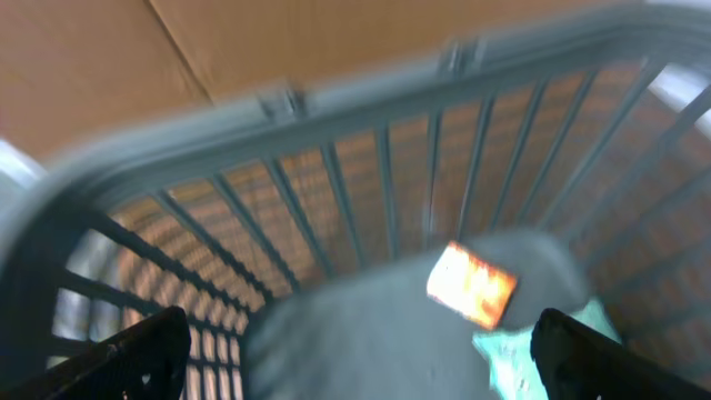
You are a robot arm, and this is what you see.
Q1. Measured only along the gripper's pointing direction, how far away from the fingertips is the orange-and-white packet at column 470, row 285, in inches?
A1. Roughly 8.4 inches.

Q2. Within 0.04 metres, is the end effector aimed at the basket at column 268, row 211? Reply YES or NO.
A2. NO.

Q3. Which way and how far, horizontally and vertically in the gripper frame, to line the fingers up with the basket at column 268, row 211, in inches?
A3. 2.6 inches left, 2.0 inches down.

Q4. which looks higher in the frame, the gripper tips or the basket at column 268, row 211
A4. The basket at column 268, row 211.

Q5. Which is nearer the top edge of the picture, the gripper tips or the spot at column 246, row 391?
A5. The gripper tips.

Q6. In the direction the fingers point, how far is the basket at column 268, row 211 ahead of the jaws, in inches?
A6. Roughly 6.4 inches.

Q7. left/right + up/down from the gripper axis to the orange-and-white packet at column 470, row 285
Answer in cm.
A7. 11.1 centimetres right, 15.9 centimetres down.

